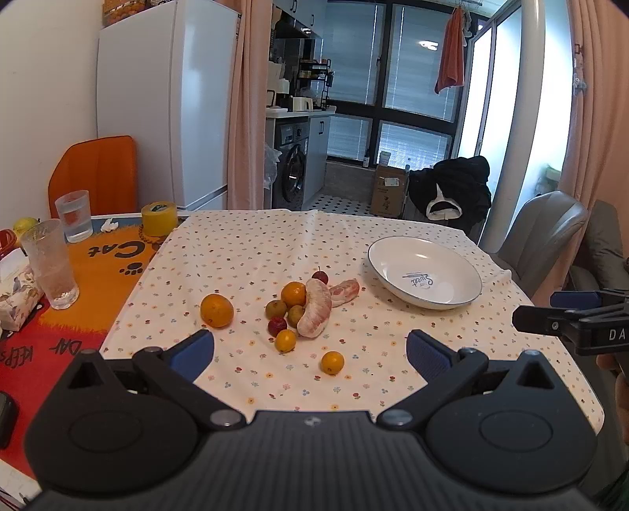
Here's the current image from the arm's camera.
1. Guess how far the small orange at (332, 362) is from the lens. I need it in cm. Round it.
around 31 cm
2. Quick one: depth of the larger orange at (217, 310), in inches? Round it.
around 13 in
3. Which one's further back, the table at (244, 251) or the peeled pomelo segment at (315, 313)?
the table
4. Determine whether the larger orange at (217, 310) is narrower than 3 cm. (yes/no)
no
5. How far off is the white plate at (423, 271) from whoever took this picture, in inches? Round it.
around 20 in
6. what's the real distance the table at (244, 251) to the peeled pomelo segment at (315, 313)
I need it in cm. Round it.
around 22 cm
